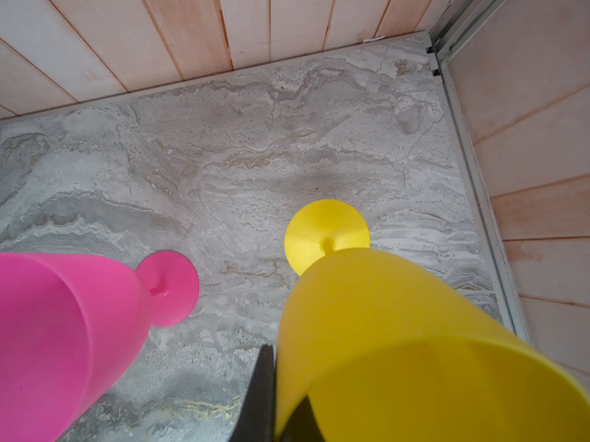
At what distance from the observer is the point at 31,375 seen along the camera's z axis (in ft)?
0.419

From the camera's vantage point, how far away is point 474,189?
0.353 m

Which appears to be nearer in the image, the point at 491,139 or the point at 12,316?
the point at 12,316

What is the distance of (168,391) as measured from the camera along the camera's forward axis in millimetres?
252

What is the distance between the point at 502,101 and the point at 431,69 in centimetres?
8.7

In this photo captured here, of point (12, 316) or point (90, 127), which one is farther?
point (90, 127)

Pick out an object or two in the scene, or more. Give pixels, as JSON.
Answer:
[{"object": "pink glass", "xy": [33, 326]}, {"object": "yellow wine glass", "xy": [398, 344]}]

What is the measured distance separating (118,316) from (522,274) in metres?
0.435

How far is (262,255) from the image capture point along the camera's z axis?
0.273 metres

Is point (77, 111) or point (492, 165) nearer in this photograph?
point (77, 111)

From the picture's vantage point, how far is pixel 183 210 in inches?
10.62

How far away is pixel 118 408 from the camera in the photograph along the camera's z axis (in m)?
0.246

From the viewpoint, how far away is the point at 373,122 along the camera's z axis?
0.980ft

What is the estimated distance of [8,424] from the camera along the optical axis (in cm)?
10.9

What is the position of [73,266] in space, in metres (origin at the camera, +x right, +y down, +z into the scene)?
(-0.108, 0.021, 0.112)

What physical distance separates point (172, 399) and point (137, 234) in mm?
170

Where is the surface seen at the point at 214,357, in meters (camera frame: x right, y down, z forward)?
(-0.087, 0.136, 0.259)

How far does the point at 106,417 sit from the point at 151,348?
3.04 inches
